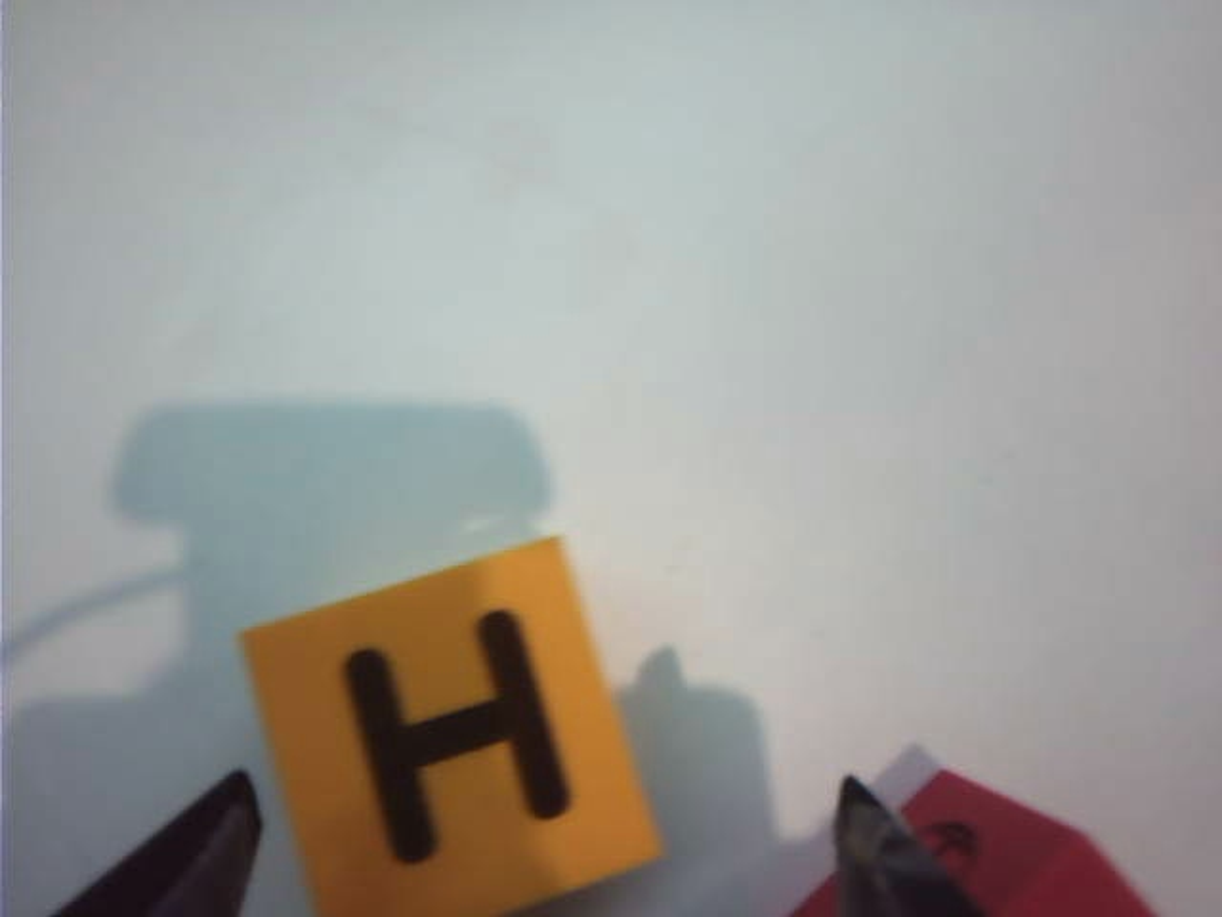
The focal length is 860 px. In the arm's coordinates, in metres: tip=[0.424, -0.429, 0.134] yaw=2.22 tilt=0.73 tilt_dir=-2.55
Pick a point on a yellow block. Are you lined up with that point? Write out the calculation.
Yellow block: at (493, 849)
Where the gripper would land if it went straight down: (550, 767)
Gap right in the image ≈ -0.008 m
Gap up in the image ≈ -0.012 m
Image right, in the arm's axes = (cos(yaw), sin(yaw)) = (cos(2.22), sin(2.22)) = (-0.605, 0.797)
Image up, in the arm's axes = (-sin(yaw), cos(yaw)) = (-0.797, -0.605)
Move = gap right * image right + gap up * image up = -0.008 * (-0.605, 0.797) + (-0.012) * (-0.797, -0.605) = (0.014, 0.001) m
Target = tip + move = (0.424, -0.429) + (0.014, 0.001) = (0.438, -0.428) m
Length of the move = sqrt(0.014^2 + 0.001^2) = 0.014 m
Lined up (within 0.02 m)? 0.014 < 0.02, so yes
